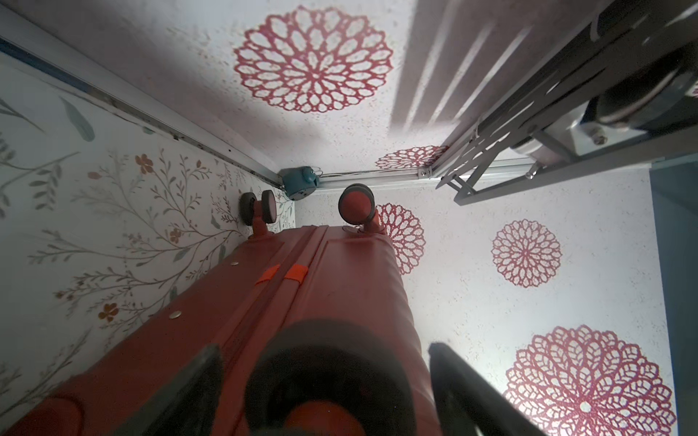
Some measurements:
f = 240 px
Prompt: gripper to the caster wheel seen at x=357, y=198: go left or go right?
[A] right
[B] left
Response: [A] right

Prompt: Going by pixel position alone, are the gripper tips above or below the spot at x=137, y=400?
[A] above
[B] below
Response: [A] above

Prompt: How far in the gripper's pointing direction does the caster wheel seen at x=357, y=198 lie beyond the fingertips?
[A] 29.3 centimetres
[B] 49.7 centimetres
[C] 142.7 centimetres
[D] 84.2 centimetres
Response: [A] 29.3 centimetres

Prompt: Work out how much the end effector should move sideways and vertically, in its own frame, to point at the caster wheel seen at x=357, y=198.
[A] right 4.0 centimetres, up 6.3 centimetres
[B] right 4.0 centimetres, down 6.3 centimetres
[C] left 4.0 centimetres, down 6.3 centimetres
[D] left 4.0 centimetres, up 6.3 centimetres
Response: [B] right 4.0 centimetres, down 6.3 centimetres

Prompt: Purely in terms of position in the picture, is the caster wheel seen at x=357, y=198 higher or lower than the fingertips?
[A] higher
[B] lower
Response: [A] higher

